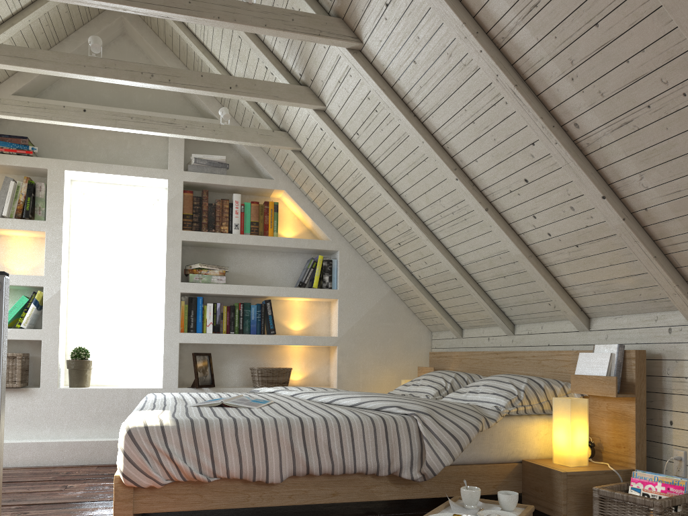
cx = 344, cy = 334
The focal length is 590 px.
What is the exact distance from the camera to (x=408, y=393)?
3.39 metres

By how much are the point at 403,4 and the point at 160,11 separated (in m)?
0.86

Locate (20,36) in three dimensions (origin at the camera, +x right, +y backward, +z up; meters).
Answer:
(-1.80, -3.28, 1.66)

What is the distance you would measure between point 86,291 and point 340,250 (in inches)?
67.2

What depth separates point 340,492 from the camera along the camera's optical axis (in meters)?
2.13

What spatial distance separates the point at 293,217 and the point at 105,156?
1280 millimetres

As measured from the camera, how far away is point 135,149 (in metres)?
3.90

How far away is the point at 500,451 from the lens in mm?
2298

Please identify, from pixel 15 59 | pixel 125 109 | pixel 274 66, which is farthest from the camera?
pixel 125 109

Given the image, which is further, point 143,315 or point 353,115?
point 143,315

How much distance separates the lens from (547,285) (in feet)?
8.34

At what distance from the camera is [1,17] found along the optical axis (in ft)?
10.0

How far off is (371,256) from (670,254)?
2.20 m

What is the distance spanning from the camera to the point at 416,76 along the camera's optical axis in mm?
2201

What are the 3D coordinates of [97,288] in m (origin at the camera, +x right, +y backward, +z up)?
(-1.65, -3.96, 0.31)

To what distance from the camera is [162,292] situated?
3.91m

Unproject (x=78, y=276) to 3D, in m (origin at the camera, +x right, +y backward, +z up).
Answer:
(-1.73, -3.84, 0.38)

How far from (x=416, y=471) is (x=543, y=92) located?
4.35 feet

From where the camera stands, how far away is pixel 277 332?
4.11 m

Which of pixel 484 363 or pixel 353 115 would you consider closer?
pixel 353 115

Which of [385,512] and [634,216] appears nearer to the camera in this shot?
[634,216]

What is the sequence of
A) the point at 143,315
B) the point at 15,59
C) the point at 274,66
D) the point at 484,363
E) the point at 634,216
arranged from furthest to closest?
the point at 143,315 > the point at 484,363 > the point at 274,66 > the point at 15,59 > the point at 634,216

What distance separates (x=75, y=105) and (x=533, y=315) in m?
2.98
